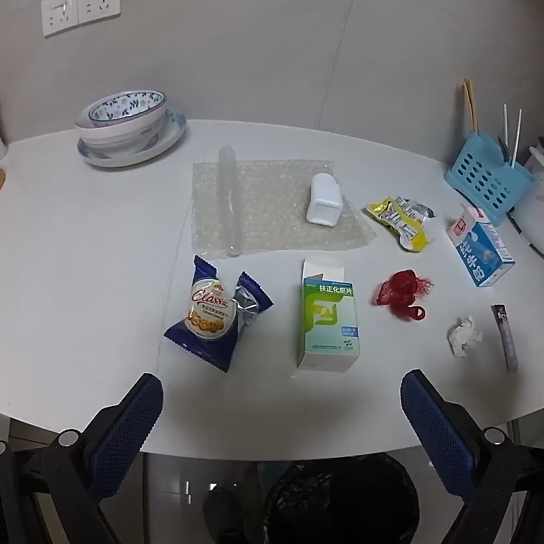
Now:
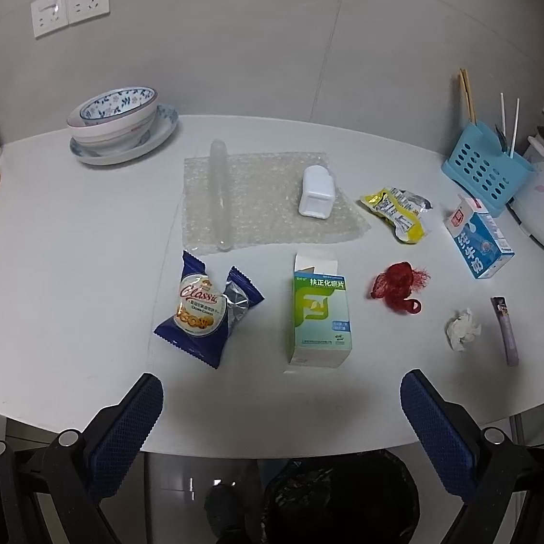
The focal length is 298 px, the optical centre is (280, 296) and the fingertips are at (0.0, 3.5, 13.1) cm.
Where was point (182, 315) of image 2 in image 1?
[193, 318]
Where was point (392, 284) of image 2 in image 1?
[397, 291]
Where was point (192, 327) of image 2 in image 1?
[203, 331]
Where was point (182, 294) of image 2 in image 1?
[193, 298]
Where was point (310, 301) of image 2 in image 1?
[319, 307]
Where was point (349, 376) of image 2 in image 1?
[356, 381]
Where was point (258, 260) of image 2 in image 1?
[268, 266]
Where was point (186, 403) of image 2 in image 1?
[192, 405]
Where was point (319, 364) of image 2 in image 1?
[327, 368]
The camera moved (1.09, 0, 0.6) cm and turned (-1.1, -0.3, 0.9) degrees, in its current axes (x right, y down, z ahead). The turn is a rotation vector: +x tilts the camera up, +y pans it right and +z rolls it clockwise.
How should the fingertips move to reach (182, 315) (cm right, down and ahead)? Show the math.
Same point in image 1: (193, 318)
Lens distortion: too large to triangulate
Depth: about 24.9 cm
Right of the camera: about -8.5 cm
Down from the camera: about 1.6 cm
From the fingertips = (right, down, depth) - fingertips = (-8.5, 1.6, 24.9) - (0.0, 3.5, 13.1) = (-8.5, -1.9, 11.8) cm
Between the fingers? no
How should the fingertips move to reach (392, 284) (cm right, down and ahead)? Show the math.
Same point in image 1: (397, 291)
Lens distortion: small
With the camera's turn undone = (397, 291) rotated by (1.1, 0.3, -0.9) degrees = (399, 283)
Shift in x = 399 - 392 = 7 px, too small to triangulate
Depth: about 32.4 cm
Right of the camera: about 12.9 cm
Down from the camera: about -1.4 cm
From the fingertips = (right, down, depth) - fingertips = (12.9, -1.4, 32.4) - (0.0, 3.5, 13.1) = (12.9, -4.9, 19.3) cm
Between the fingers? no
